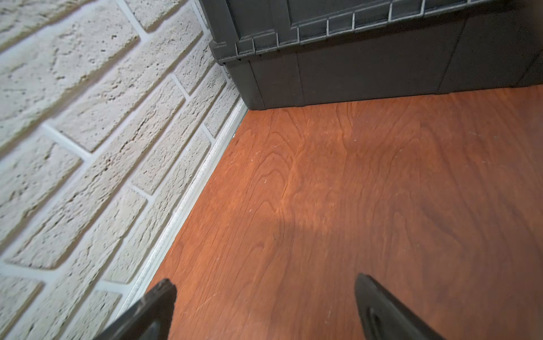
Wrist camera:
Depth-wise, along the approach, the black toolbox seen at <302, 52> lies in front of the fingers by 0.219 meters.
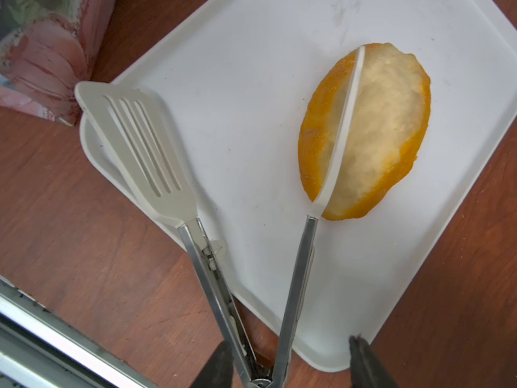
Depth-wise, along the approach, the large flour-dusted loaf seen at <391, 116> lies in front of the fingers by 0.128 meters.
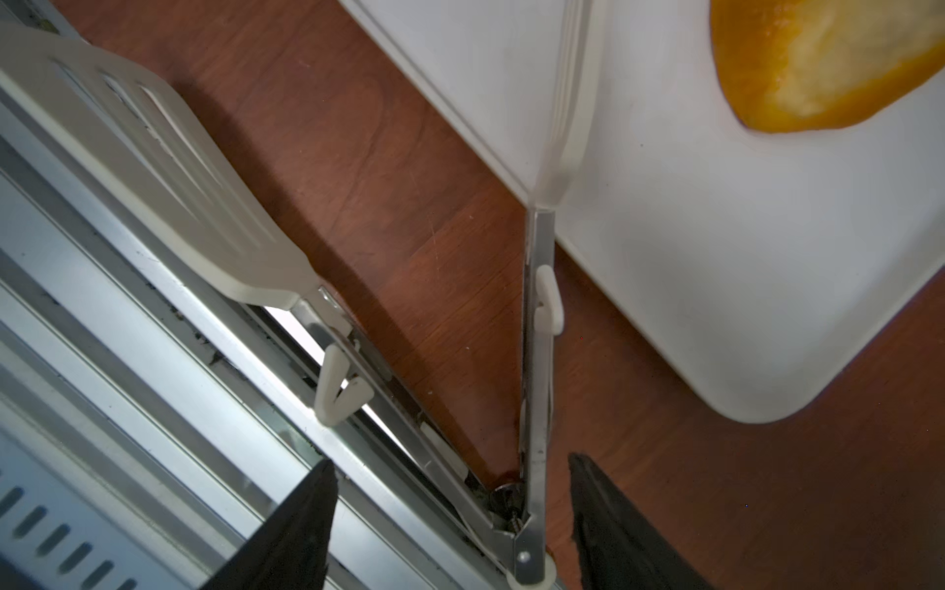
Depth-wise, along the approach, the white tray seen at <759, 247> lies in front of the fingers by 0.075 meters.
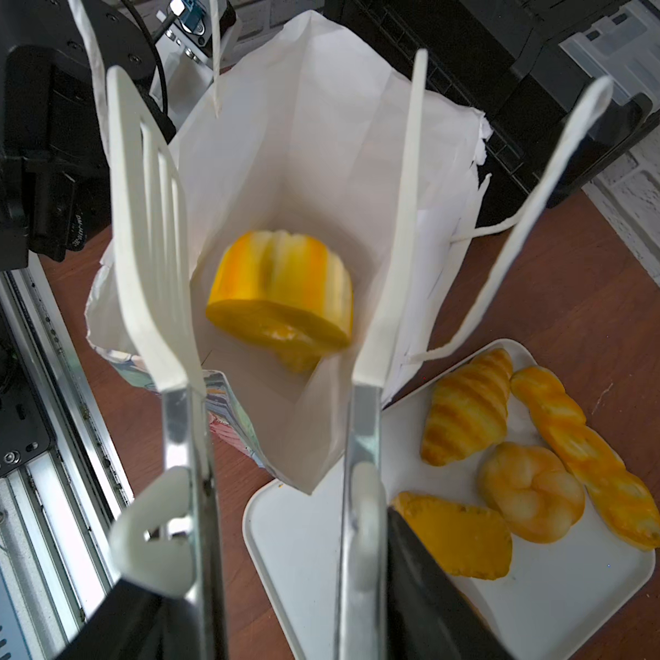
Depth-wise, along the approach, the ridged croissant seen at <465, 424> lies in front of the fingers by 0.232 meters.
